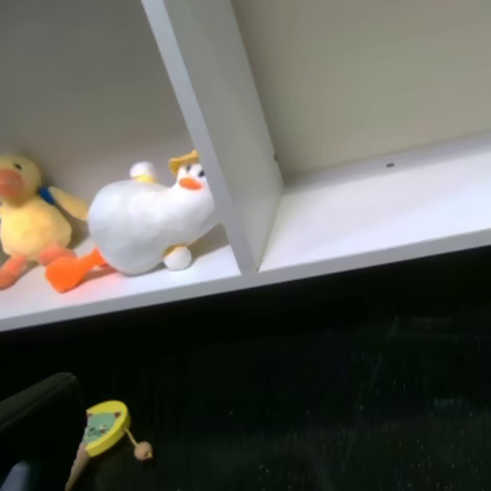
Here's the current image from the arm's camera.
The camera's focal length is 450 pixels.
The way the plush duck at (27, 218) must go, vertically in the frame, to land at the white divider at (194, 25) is up.
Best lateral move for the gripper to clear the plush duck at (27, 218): right.
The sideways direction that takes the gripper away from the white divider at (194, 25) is right.
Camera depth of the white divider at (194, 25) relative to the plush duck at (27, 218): closer.
